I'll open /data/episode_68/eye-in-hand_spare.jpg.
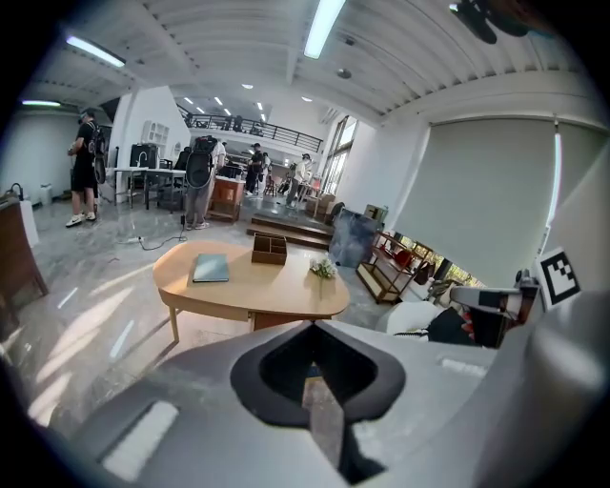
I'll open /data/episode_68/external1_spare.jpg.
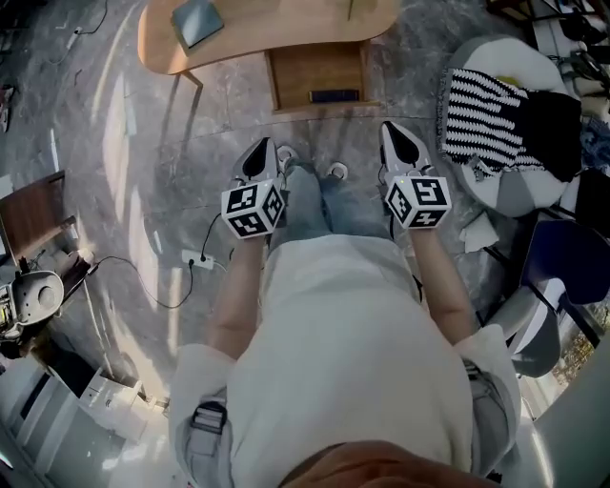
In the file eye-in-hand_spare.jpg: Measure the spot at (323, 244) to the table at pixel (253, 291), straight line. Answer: 77.7 inches
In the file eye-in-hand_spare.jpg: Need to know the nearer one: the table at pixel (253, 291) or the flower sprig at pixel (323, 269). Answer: the table
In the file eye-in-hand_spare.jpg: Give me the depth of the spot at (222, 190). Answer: 82.7 inches
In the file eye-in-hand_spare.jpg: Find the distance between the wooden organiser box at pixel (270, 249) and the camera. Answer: 30.9 inches
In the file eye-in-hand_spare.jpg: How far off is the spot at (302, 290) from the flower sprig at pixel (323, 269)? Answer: 7.9 inches
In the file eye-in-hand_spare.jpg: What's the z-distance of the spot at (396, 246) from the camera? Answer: 77.1 inches
